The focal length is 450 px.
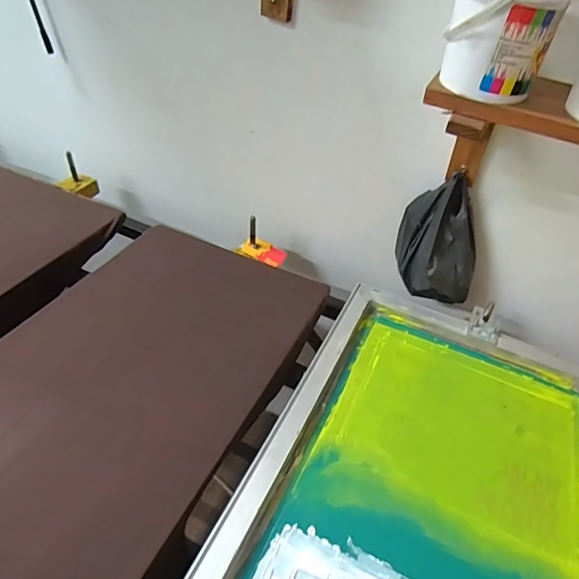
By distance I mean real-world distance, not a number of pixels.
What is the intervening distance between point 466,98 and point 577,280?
485mm

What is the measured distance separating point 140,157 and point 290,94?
475 millimetres

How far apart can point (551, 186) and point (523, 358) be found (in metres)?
0.291

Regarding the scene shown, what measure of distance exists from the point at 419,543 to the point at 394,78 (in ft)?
2.692

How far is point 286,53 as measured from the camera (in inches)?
36.71

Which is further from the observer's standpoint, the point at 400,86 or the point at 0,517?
the point at 400,86

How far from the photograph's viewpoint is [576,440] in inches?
25.21

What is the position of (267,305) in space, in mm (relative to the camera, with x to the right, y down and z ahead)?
(-28, 21, 690)

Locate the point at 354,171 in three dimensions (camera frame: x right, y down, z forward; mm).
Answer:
(158, -280, 1020)

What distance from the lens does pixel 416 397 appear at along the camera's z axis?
68.4 cm

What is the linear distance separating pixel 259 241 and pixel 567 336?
0.659 m

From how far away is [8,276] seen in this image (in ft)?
3.319

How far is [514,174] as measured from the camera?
707mm

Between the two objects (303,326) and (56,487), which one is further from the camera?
(303,326)

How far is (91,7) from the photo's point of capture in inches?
41.09

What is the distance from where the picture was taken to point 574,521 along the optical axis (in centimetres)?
56.1

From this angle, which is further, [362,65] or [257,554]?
[362,65]

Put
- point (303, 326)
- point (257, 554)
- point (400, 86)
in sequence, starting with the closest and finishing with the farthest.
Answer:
1. point (257, 554)
2. point (303, 326)
3. point (400, 86)

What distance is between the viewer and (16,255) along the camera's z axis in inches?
40.49

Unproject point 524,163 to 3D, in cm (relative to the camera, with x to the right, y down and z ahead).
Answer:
(38.8, -20.8, 68.8)

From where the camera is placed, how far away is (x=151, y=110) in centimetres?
116.8

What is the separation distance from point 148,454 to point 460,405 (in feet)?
1.475

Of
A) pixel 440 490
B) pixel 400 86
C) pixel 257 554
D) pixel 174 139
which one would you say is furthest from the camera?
pixel 174 139
